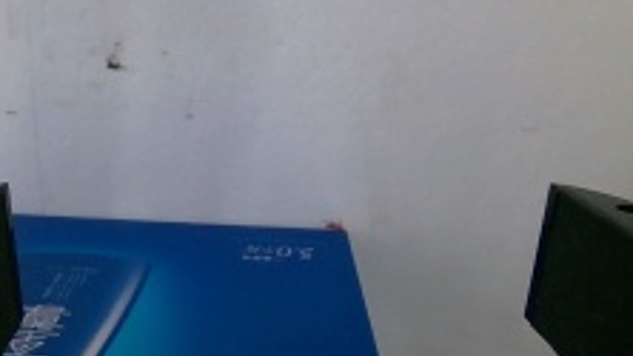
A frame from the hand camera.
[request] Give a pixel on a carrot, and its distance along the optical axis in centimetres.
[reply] I don't see any carrot in this image.
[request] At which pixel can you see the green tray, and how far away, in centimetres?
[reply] I'd need a view that shows the green tray, and this one doesn't.
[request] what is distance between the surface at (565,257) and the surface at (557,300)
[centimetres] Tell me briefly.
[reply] Roughly 0.7 cm.
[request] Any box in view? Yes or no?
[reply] Yes.
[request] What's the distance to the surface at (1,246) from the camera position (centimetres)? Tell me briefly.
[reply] About 9.2 cm from the camera.
